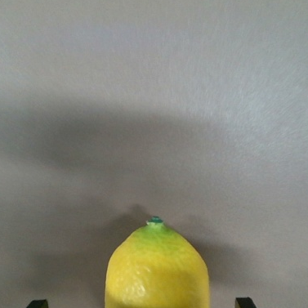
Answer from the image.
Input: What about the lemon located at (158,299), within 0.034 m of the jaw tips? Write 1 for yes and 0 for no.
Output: 1
